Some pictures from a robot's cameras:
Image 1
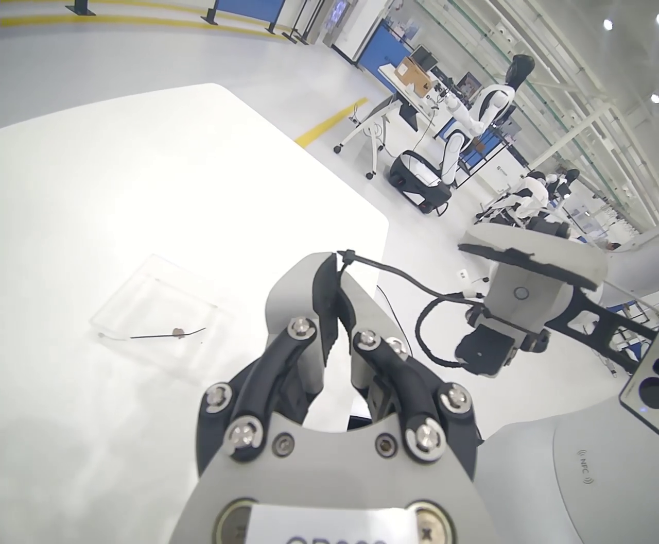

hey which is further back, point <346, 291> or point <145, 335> point <145, 335>
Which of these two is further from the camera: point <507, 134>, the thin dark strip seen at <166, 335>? point <507, 134>
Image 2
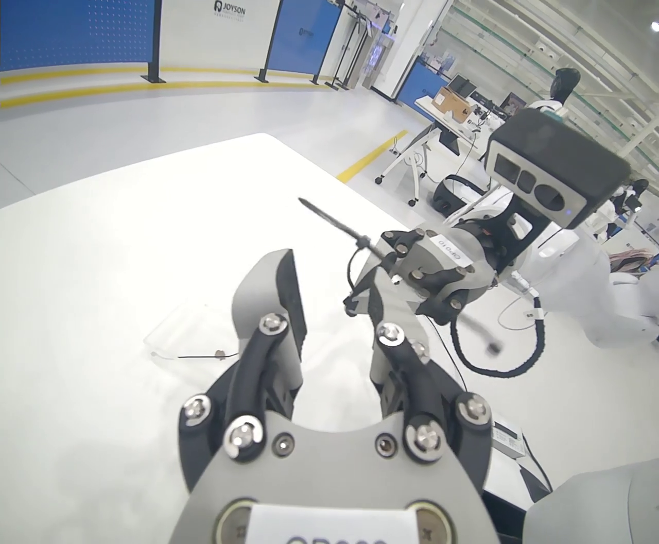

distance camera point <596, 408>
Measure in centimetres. 166.5
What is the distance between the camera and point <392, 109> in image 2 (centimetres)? 514.4
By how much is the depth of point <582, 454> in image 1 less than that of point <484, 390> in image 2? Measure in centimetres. 115.0
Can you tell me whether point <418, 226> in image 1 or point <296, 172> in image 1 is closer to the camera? point <296, 172> in image 1
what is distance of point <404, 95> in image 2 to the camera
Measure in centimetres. 559.2
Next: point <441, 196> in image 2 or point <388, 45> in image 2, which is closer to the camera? point <441, 196> in image 2
